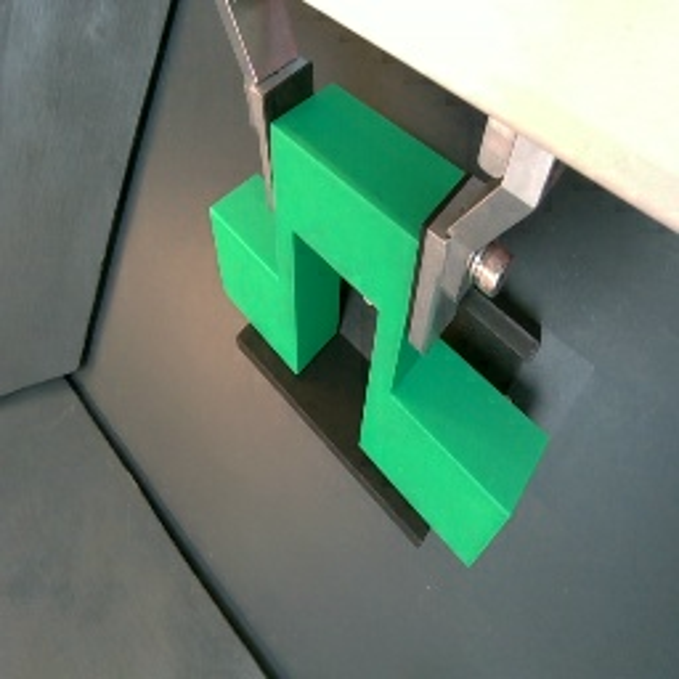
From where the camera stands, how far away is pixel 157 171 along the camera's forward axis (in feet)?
0.95

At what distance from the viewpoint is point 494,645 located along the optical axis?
0.21 m

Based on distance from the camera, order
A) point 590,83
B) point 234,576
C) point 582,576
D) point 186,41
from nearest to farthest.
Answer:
1. point 590,83
2. point 582,576
3. point 186,41
4. point 234,576

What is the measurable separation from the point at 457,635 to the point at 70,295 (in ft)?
1.05

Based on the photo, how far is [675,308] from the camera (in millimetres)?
164

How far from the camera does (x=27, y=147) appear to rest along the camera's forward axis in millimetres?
276

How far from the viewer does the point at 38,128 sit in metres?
0.27

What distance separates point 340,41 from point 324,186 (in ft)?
0.40

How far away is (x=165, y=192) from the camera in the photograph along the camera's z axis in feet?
0.94

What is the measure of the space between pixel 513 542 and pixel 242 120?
9.12 inches

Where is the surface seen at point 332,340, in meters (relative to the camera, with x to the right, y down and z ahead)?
(0.000, 0.001, 0.224)

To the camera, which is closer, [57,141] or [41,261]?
[57,141]

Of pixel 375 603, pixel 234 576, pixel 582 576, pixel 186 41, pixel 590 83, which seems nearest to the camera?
pixel 590 83

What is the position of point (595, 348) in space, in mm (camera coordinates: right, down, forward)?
(114, 3, 178)

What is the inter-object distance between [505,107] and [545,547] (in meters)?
0.17

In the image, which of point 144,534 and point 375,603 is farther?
point 144,534

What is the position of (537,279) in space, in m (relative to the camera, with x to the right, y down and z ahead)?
(0.093, -0.020, 0.186)

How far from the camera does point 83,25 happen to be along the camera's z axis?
0.26 meters

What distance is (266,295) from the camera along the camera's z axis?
193 mm

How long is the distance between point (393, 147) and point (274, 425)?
164mm

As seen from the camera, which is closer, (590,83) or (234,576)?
(590,83)

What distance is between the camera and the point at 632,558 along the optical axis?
178mm

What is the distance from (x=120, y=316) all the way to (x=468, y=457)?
0.28 metres
